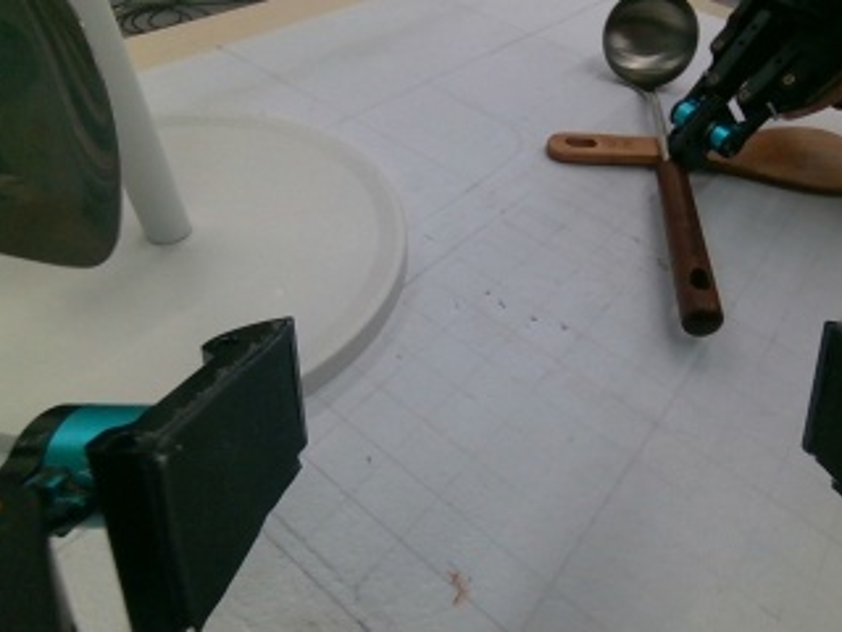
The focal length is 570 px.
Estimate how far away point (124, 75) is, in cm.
20.2
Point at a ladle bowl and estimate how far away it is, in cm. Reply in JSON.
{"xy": [651, 40], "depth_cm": 41.8}
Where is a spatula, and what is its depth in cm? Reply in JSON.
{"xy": [809, 159], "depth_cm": 37.6}
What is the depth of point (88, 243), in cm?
16.3
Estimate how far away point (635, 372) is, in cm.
24.7
